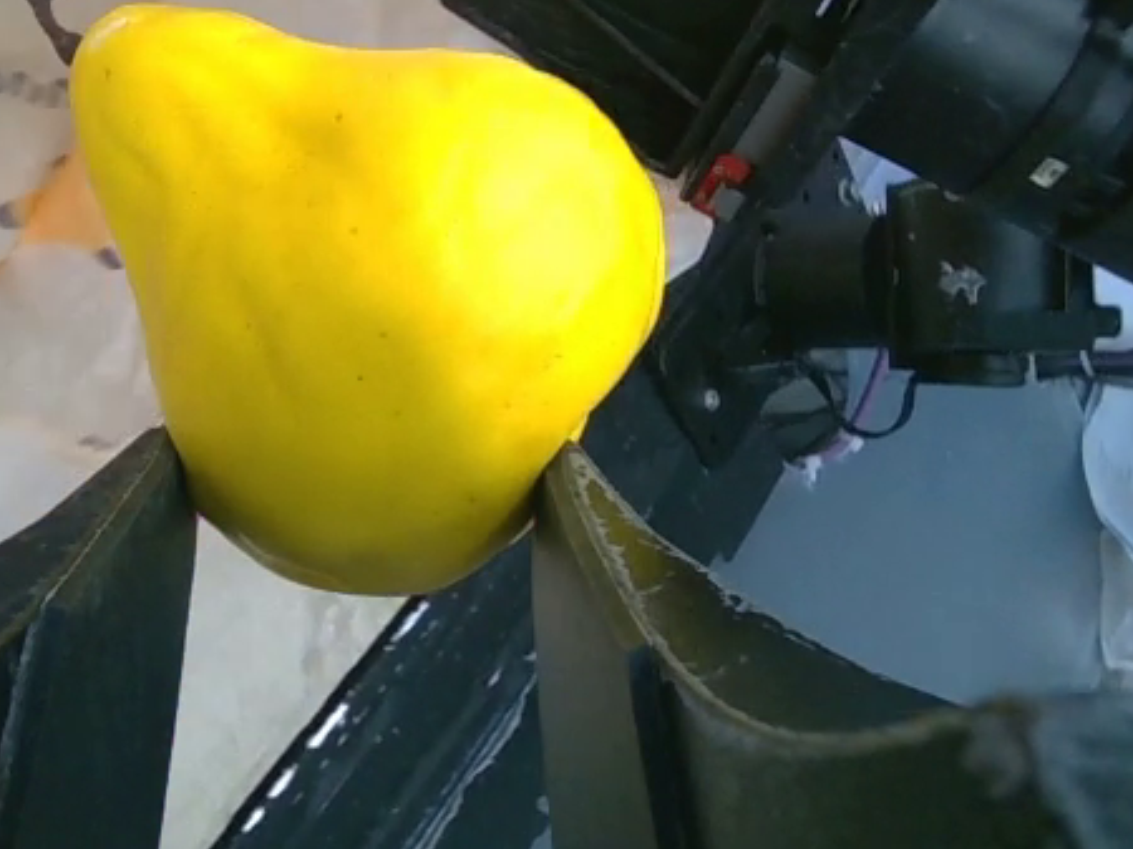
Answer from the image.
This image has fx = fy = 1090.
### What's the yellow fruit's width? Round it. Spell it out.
six centimetres

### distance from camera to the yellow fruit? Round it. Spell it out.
eleven centimetres

